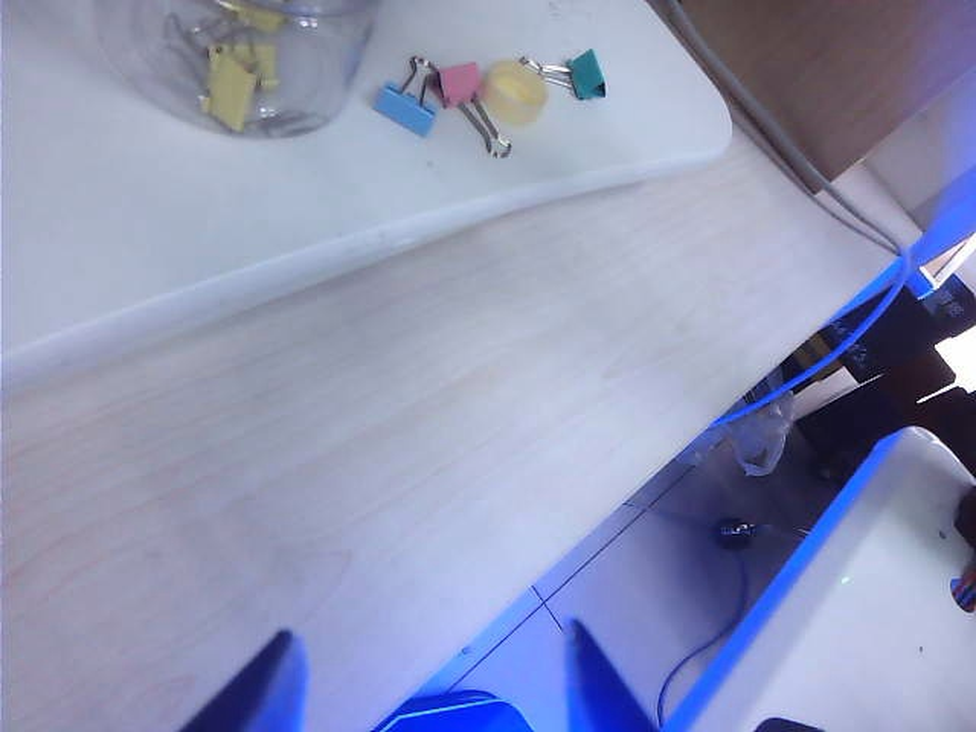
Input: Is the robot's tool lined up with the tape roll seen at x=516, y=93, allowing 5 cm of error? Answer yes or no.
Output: yes
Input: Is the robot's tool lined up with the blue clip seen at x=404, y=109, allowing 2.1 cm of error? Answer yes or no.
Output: no
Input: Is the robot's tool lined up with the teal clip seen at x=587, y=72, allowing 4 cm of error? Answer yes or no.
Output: no
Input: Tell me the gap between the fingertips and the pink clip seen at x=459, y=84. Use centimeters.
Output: about 29.3 cm
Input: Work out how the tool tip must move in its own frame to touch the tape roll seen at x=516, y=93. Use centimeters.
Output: right: 1.4 cm, then up: 3.0 cm, then forward: 31.2 cm
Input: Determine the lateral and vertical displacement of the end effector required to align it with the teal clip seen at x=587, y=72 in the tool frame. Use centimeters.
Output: right: 5.4 cm, then up: 3.6 cm
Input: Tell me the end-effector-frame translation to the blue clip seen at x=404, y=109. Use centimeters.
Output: left: 3.6 cm, then up: 3.1 cm, then forward: 25.9 cm
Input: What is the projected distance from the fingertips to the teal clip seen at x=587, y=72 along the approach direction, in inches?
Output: about 13.9 in
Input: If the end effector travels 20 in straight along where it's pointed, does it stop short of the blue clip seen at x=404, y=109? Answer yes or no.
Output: no
